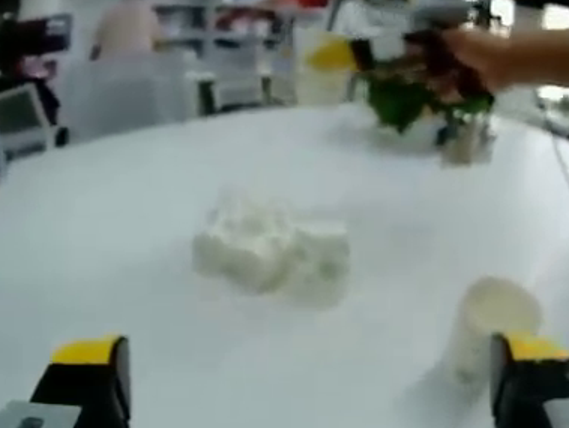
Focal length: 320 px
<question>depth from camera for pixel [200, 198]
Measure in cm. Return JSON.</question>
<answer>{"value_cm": 54.6}</answer>
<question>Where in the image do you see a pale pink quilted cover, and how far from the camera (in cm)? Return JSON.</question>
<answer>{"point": null, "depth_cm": null}</answer>
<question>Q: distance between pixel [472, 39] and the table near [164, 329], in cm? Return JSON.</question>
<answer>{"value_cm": 42.8}</answer>
